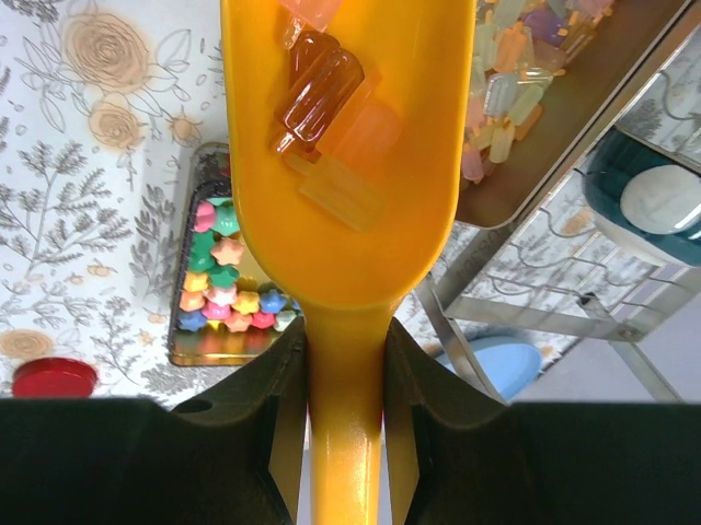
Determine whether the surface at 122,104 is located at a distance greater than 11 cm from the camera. yep
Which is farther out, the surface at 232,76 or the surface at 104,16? the surface at 104,16
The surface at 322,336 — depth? 11.7 cm
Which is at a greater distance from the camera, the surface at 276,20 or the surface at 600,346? the surface at 600,346
